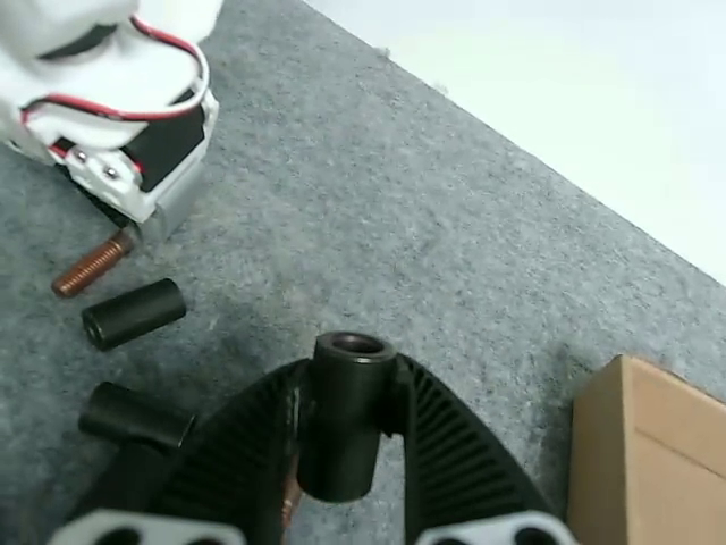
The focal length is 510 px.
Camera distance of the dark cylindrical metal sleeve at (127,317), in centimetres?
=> 18.7 centimetres.
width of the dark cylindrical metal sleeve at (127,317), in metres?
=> 0.017 metres.
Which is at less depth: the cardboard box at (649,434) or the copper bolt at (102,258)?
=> The copper bolt.
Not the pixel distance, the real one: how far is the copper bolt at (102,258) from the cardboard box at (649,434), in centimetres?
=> 26.5 centimetres.
